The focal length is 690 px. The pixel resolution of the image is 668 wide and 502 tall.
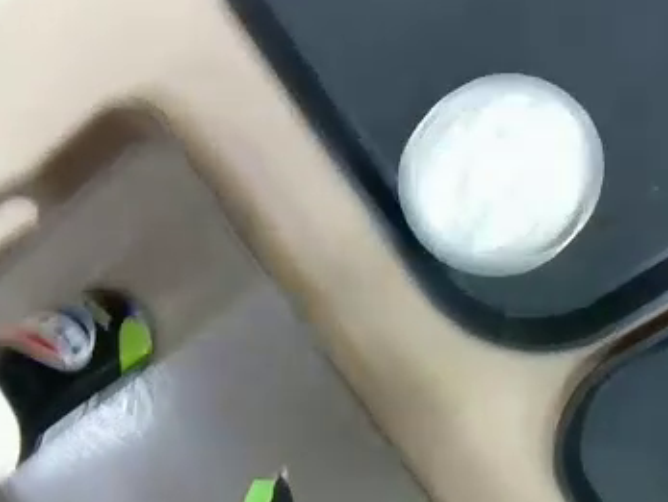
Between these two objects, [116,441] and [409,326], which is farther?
[116,441]

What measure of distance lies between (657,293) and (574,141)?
14.9cm

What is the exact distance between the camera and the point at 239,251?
32.8 centimetres

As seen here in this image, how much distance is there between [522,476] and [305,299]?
0.139 meters

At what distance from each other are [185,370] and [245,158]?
113 mm

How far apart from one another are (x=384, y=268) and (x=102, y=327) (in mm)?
134

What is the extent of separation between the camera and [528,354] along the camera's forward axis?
0.309 metres

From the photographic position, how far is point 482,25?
280 mm

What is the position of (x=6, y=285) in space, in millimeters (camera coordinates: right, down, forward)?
(-187, 17, 368)

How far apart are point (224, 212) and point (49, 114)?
0.112 meters

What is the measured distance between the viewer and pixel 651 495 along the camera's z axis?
0.307 m

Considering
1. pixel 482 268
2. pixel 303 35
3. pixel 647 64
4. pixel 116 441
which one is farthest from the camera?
pixel 116 441

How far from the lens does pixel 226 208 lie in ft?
1.073

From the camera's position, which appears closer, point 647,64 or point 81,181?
point 647,64

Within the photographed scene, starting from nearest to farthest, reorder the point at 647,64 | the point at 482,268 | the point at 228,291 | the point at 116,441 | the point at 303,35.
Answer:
the point at 482,268, the point at 647,64, the point at 303,35, the point at 228,291, the point at 116,441

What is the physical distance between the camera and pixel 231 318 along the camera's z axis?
1.105ft

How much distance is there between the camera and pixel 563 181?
0.576 feet

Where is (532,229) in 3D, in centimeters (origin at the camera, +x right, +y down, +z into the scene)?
(5.3, -0.6, 18.3)

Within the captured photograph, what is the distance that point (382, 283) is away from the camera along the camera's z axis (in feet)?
1.044

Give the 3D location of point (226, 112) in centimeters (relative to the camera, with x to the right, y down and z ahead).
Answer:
(-5.1, -6.4, 31.7)

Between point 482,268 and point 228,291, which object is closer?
point 482,268

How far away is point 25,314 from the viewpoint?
369mm

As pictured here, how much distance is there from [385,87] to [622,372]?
0.554 feet
